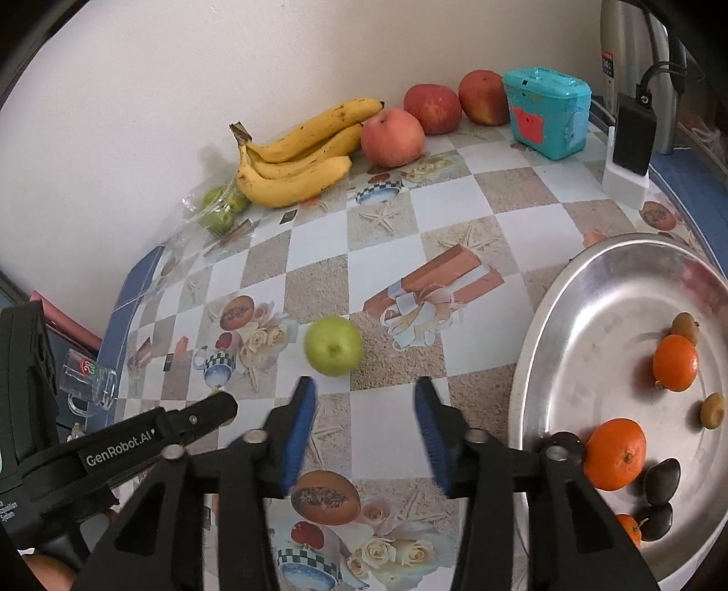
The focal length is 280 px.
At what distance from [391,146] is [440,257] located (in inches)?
5.62

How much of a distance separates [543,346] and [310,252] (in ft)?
0.71

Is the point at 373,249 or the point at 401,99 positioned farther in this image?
the point at 401,99

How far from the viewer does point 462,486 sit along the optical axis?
61 mm

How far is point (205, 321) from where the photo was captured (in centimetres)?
29.5

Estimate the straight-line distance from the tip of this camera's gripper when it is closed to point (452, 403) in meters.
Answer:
0.06

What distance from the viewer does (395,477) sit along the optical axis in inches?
5.86

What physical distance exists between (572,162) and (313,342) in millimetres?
305

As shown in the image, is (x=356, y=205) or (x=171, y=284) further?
(x=171, y=284)

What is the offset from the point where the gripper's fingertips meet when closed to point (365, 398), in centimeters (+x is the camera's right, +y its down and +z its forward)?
(0.1, 2.1, 5.2)

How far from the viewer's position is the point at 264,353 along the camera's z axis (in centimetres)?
23.4

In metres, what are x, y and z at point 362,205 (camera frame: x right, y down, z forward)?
(0.000, -0.110, 0.271)

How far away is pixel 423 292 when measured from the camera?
0.20 m

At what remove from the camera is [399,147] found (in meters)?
0.25

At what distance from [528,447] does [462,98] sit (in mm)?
368

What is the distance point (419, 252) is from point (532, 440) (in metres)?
0.16

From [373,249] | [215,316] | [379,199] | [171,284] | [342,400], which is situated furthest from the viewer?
[171,284]

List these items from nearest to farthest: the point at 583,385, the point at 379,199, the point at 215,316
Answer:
1. the point at 583,385
2. the point at 379,199
3. the point at 215,316

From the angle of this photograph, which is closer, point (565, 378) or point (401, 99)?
point (565, 378)

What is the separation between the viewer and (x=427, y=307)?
19.4 cm

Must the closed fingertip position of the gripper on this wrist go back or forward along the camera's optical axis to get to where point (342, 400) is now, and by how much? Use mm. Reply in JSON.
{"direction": "forward", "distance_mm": 57}

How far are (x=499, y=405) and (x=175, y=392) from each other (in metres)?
0.33

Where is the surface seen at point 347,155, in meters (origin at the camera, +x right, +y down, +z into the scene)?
(-0.019, -0.199, 0.314)

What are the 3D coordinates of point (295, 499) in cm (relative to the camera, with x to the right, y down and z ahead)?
(-4.8, 13.3, 16.2)

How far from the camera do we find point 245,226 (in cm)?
36.1

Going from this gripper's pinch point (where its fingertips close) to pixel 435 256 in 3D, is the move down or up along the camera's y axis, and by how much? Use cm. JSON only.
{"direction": "up", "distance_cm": 8.1}

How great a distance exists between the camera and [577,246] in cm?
16.3
